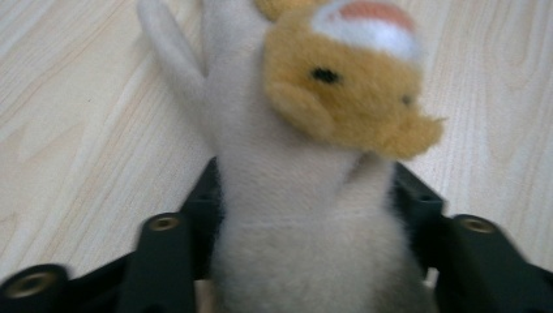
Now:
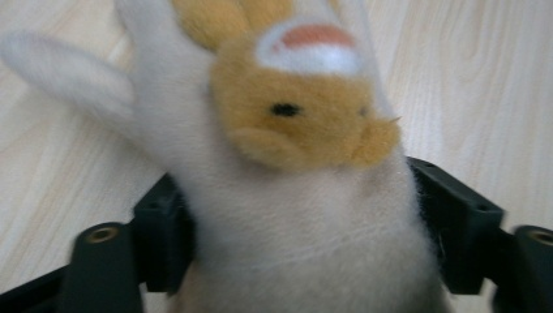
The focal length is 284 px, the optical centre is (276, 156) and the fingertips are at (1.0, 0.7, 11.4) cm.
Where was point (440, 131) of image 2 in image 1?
[485, 142]
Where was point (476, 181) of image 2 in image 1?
[528, 201]
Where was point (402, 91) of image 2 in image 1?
[442, 99]
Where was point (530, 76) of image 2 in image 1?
out of view
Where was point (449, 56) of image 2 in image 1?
[495, 62]
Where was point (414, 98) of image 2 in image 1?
[455, 107]
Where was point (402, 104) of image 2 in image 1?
[442, 113]
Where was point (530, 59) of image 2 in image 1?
out of view
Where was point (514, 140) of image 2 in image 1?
out of view
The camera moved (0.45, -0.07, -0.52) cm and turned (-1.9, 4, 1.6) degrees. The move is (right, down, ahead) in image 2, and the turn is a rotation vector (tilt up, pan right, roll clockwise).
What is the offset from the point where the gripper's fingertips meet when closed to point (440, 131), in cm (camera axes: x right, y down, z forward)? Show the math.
Same point in image 1: (485, 142)
Lens distortion: small
Corrected for the turn = (485, 142) rotated by (1.9, -4, -1.6) degrees = (456, 128)
Disparity in x = 456 - 440 = 16 px
Pixels from centre = 456 - 276 = 180 px
Depth = (focal length * move right - pixels from centre * move ahead) / disparity = (284 * 0.45 - 180 * (-0.52)) / 16 = (127.8 - (-93.6)) / 16 = 221.4 / 16 = 13.8 cm
Right of the camera = (x - centre x) * depth / focal length = (440 - 276) * 13.8 / 284 = 8.0 cm
Down from the camera = (y - centre y) * depth / focal length = (131 - 156) * 13.8 / 284 = -1.2 cm
From the fingertips = (right, down, depth) - fingertips = (8.0, -1.2, 13.8) - (1.0, 0.7, 11.4) = (7.0, -1.9, 2.4) cm
Would the fingertips close on that exact spot? no
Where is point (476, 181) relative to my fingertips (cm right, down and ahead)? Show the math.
Same point in image 1: (528, 201)
Lens distortion: small
Corrected for the turn = (528, 201) rotated by (1.9, -4, -1.6) degrees = (495, 183)
Disparity in x = 495 - 476 = 19 px
Pixels from centre = 495 - 276 = 219 px
Depth = (focal length * move right - pixels from centre * move ahead) / disparity = (284 * 0.45 - 219 * (-0.52)) / 19 = (127.8 - (-113.88)) / 19 = 241.68 / 19 = 12.7 cm
Right of the camera = (x - centre x) * depth / focal length = (476 - 276) * 12.7 / 284 = 8.9 cm
Down from the camera = (y - centre y) * depth / focal length = (181 - 156) * 12.7 / 284 = 1.1 cm
From the fingertips = (right, down, depth) - fingertips = (8.9, 1.1, 12.7) - (1.0, 0.7, 11.4) = (7.9, 0.4, 1.3) cm
Would the fingertips close on that exact spot? no
